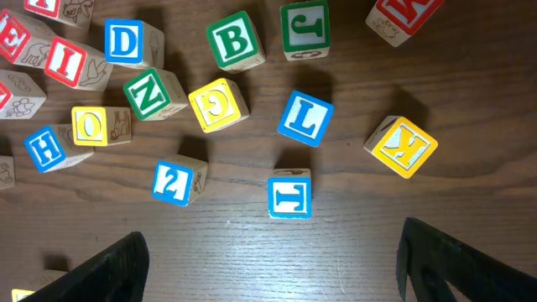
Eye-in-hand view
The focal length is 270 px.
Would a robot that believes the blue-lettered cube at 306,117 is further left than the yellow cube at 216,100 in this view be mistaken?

yes

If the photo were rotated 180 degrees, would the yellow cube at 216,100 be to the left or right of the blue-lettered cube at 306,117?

right

